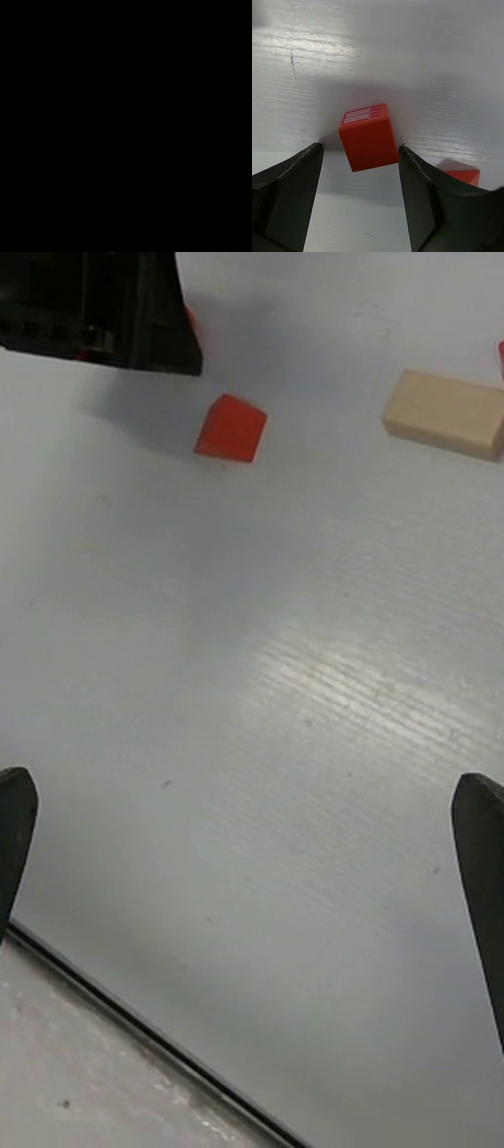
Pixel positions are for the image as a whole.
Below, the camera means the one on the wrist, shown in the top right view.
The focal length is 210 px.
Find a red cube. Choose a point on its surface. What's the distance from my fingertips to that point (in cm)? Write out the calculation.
Where the fingertips would meet: pixel (359, 149), depth ≈ 14.9 cm
Red cube: pixel (368, 135), depth ≈ 12.3 cm
Ahead = object depth − fingertip depth = 12.3 − 14.9 = -2.6 cm
Right of the fingertips ≈ 0.6 cm
Down from the fingertips ≈ -1.1 cm
Distance = √(ahead² + right² + down²) = √((-2.6)² + 0.6² + (-1.1)²) = 2.9 cm
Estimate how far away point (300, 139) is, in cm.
15.1
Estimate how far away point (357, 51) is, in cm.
12.9
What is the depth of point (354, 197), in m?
0.169
